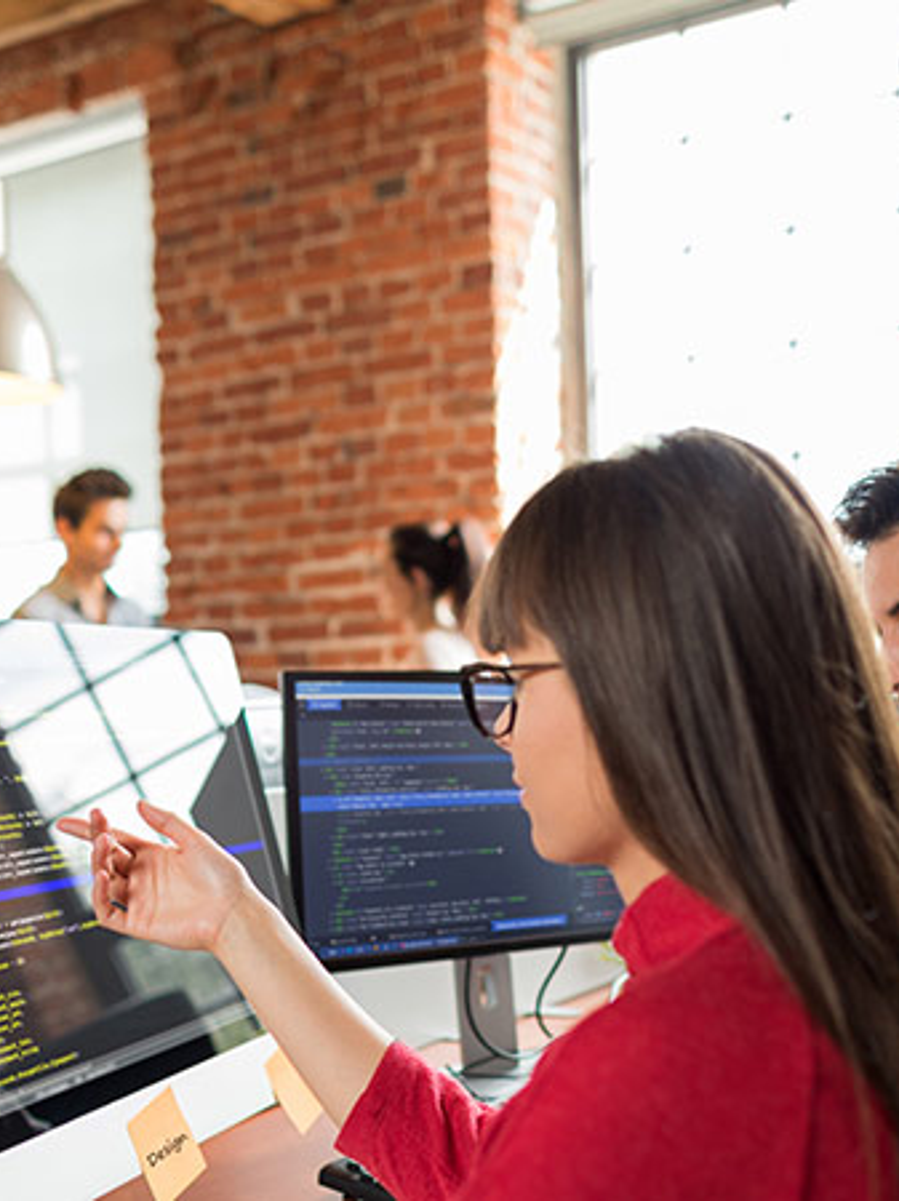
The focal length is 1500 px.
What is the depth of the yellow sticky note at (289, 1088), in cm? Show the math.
Edge pixels: (267, 1059), (313, 1126)
Actual span ≈ 7.1 cm
Apparent span = √((313 - 267)² + (1126 - 1059)²) = 81 px
Distance = focal length × actual span / apparent span = 1500 × 7.1 / 81 = 131.5 cm
